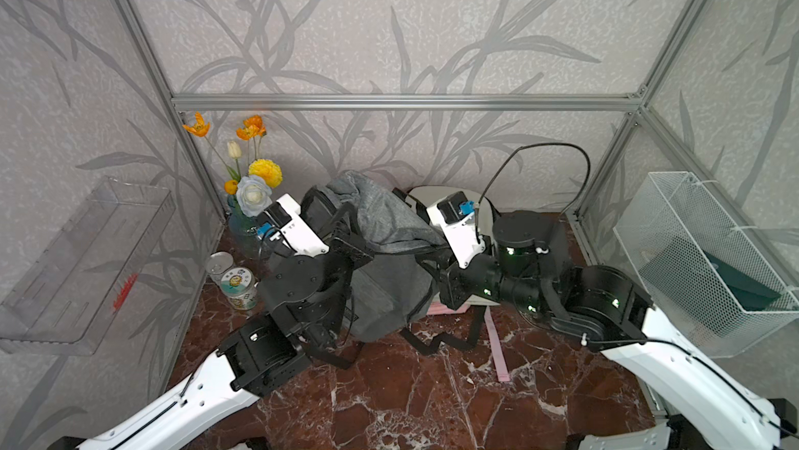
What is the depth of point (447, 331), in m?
0.965
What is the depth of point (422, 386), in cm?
87.9
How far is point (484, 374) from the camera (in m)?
0.897
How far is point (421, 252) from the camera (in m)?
0.543
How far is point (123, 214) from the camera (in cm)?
82.2
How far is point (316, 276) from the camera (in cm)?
39.1
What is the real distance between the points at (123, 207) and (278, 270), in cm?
63.4
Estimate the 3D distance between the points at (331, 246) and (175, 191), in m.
0.752
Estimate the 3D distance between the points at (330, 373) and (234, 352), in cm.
50.2
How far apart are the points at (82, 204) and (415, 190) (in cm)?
80.6
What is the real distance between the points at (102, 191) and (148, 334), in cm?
35.3
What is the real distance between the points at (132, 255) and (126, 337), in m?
0.286
